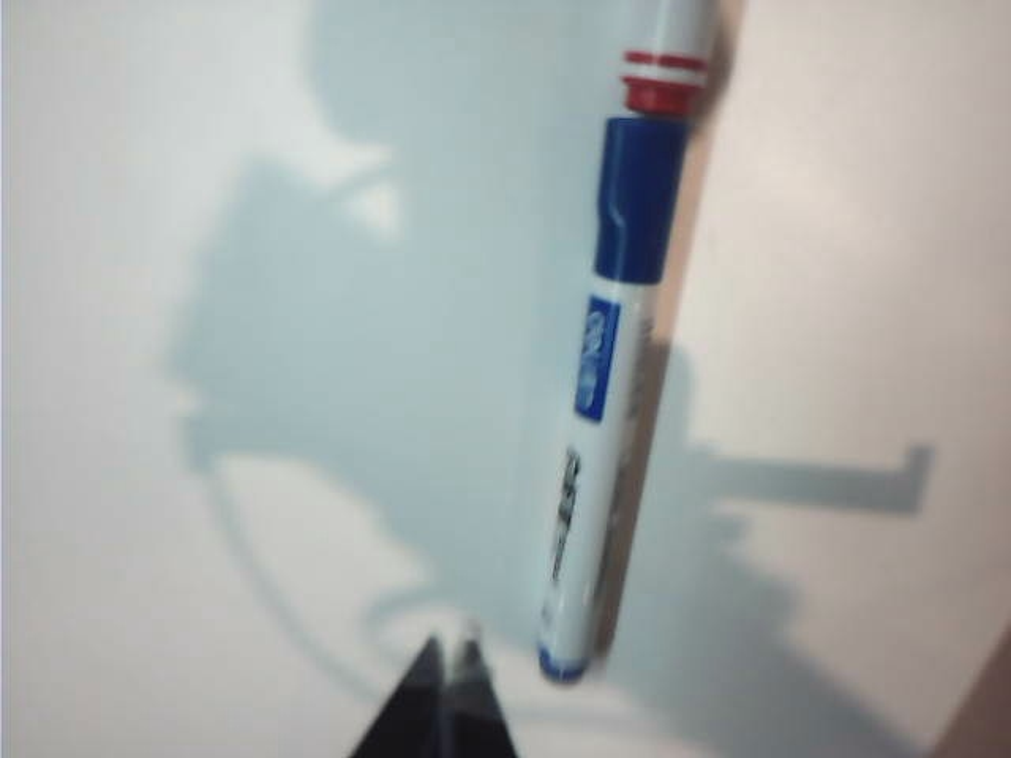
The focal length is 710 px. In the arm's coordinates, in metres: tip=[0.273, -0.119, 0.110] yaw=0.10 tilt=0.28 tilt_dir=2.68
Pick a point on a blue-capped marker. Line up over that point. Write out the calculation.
Blue-capped marker: pixel (608, 395)
Where the gripper would land: (561, 428)
Offset right in the picture ≈ 0.011 m
Offset up in the picture ≈ 0.012 m
Picture right, in the arm's axes = (cos(yaw), sin(yaw)) = (cos(0.10), sin(0.10)) = (0.995, 0.100)
Picture up, in the arm's axes = (-sin(yaw), cos(yaw)) = (-0.100, 0.995)
Move = offset right × picture right + offset up × picture up = 0.011 × (0.995, 0.100) + 0.012 × (-0.100, 0.995) = (0.010, 0.013) m
New position = tip + move = (0.273, -0.119) + (0.010, 0.013) = (0.283, -0.106) m
Distance to move = √(0.010² + 0.013²) = 0.016 m
Lined up already (within 0.02 m)? 0.016 < 0.02, so yes
